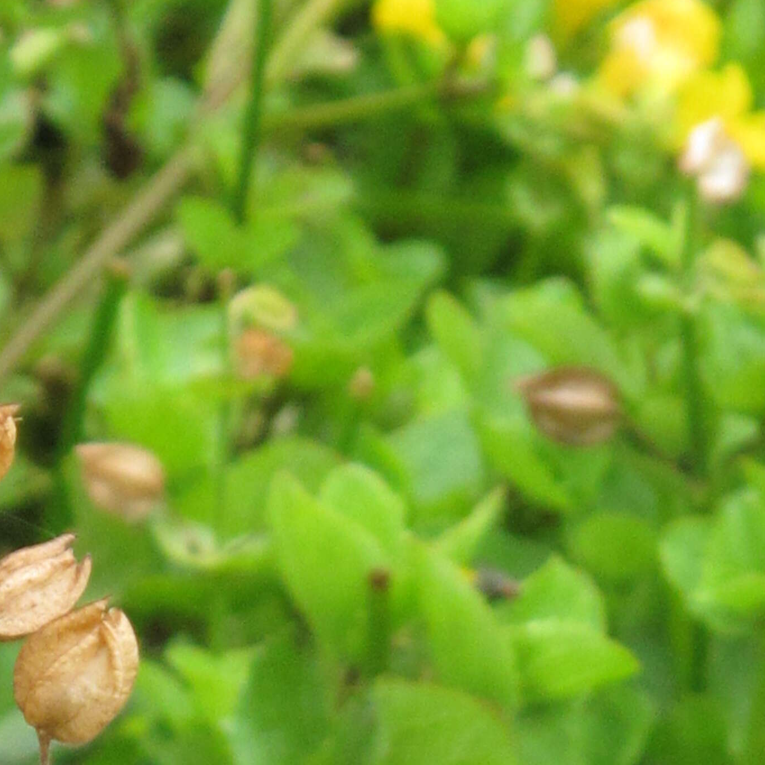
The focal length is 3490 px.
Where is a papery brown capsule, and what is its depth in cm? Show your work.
Pixel: (77, 673)
Edge pixels: (42, 736), (114, 605)
Size in the image = sqrt((114 - 42)^2 + (736 - 605)^2) = 149 px
Real size: about 1.6 cm
Distance from the camera = focal length * real size / size in the image = 3490 * 1.6 / 149 = 37.5 cm
